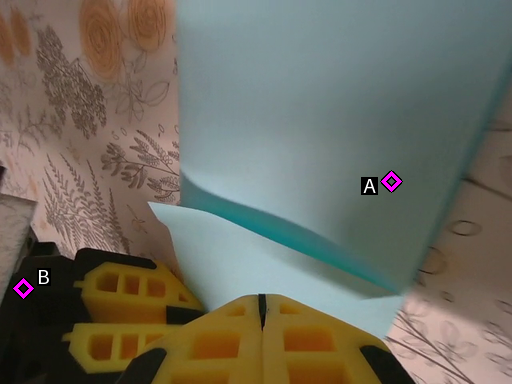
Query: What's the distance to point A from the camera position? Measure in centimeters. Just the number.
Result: 8.6
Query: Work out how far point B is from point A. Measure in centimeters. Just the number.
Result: 14.9
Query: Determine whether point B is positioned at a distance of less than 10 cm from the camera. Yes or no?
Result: No.
